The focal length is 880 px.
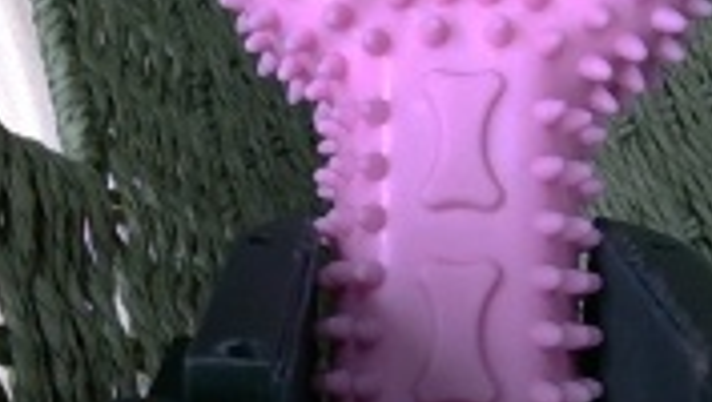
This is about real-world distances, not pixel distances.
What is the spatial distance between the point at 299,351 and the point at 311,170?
141 mm

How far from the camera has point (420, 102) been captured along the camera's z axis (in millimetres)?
80

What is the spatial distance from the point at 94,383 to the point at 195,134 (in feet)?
0.311

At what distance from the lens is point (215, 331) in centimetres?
7.2

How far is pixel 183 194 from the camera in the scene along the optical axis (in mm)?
189

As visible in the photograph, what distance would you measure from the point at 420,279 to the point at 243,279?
0.017m

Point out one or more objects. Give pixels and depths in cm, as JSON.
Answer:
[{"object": "pink spiky bone-shaped toy", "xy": [460, 142], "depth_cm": 7.9}]

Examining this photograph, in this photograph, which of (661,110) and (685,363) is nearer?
(685,363)

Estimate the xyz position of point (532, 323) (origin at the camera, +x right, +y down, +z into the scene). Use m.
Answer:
(0.016, 0.011, 0.077)

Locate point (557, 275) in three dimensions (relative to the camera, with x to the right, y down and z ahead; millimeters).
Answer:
(18, 7, 78)

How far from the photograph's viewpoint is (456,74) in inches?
3.14

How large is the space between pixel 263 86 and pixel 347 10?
139mm

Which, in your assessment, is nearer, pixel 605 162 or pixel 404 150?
pixel 404 150

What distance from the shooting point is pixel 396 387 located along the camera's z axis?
0.077 metres

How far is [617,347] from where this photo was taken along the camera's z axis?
0.273 ft

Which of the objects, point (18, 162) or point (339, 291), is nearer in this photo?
point (339, 291)

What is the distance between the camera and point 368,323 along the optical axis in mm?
78

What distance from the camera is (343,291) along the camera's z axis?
0.266 ft
